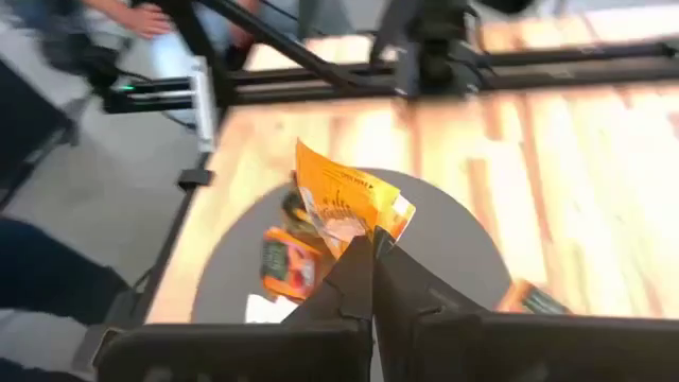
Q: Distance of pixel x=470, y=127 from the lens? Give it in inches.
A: 19.7
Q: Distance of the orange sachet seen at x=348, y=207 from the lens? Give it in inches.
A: 4.7
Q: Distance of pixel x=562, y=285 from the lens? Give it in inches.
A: 14.2
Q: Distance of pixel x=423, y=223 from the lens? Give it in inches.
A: 16.9
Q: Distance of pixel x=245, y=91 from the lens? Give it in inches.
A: 24.6
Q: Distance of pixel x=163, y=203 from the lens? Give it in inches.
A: 64.0
